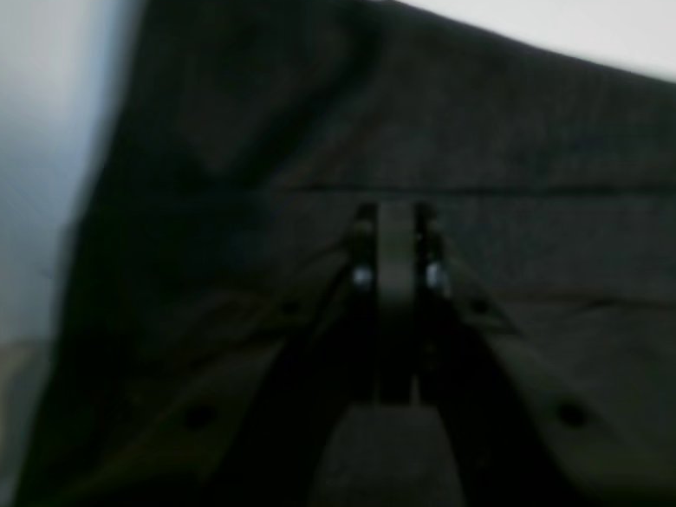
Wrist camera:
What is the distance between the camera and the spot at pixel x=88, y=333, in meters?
0.153 meters
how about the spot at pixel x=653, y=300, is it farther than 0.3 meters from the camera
No
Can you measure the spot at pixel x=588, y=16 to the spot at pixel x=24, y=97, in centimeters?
19.4 centimeters
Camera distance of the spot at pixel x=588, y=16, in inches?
6.5 inches
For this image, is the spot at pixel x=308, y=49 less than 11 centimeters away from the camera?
No
